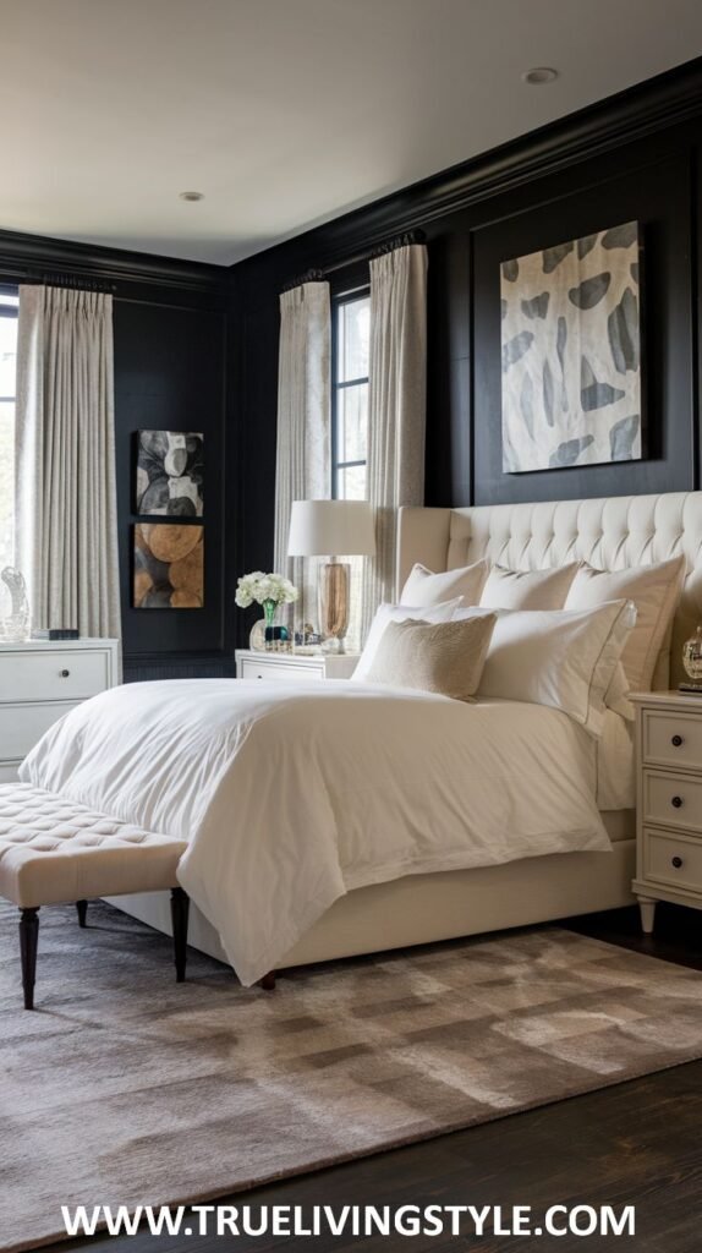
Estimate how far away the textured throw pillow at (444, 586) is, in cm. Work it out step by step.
Endpoints: (404, 584), (485, 582)
Real size ≈ 32.4 cm
Apparent size = √((485 − 404)² + (584 − 582)²) = 81 px
Focal length ≈ 1250 px
Depth = focal length × real size ÷ apparent size = 1250 × 32.4 ÷ 81 = 500.0 cm
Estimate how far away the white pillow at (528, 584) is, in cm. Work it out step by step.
Endpoints: (482, 590), (571, 586)
Real size ≈ 32.5 cm
Apparent size = √((571 − 482)² + (590 − 586)²) = 89 px
Depth = focal length × real size ÷ apparent size = 1250 × 32.5 ÷ 89 = 456.5 cm
